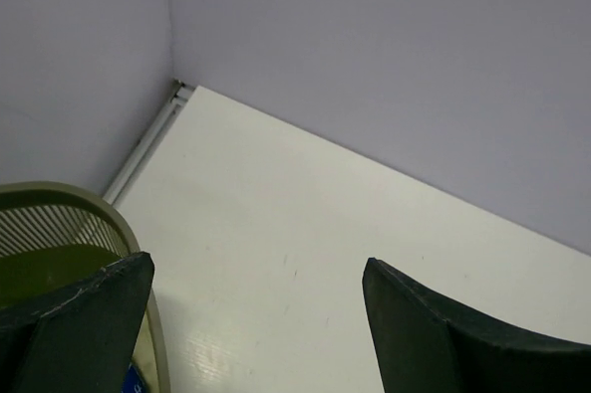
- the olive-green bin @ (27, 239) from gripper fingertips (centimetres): 30.2
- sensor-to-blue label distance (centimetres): 47.0
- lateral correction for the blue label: left
